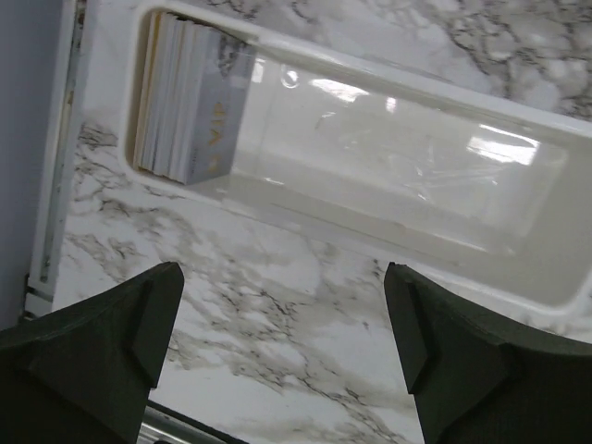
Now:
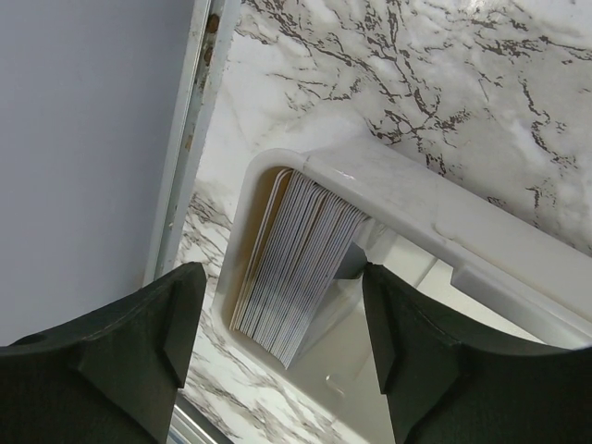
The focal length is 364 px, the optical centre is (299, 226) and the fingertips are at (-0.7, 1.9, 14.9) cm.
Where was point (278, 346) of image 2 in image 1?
[174, 163]
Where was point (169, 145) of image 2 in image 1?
[51, 116]
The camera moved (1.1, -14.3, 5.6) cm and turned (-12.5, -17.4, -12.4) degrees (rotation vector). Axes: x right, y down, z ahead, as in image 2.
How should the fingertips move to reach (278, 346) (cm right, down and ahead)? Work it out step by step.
In image 1: (174, 163)
Lens distortion: small
Without the rotation = (174, 163) rotated by (12.5, 17.4, 12.4) degrees = (310, 68)
Parallax in y = 68 - 346 = -278 px
Pixels from centre = 68 - 226 = -158 px
Depth = (focal length × move down - pixels from centre × move ahead) / parallax = (364 × (-14.3) - (-158) × 5.6) / (-278) = (-5205.2 - (-884.8)) / (-278) = -4320.4 / (-278) = 15.5 cm
Right of the camera = (x - centre x) × depth / focal length = (278 - 299) × 15.5 / 364 = -0.9 cm
Down from the camera = (y - centre y) × depth / focal length = (346 - 226) × 15.5 / 364 = 5.1 cm
Offset = (right, down, depth) - fingertips = (-0.9, 5.1, 15.5) - (-0.7, 1.9, 14.9) = (-0.2, 3.2, 0.6) cm
Between the fingers? no
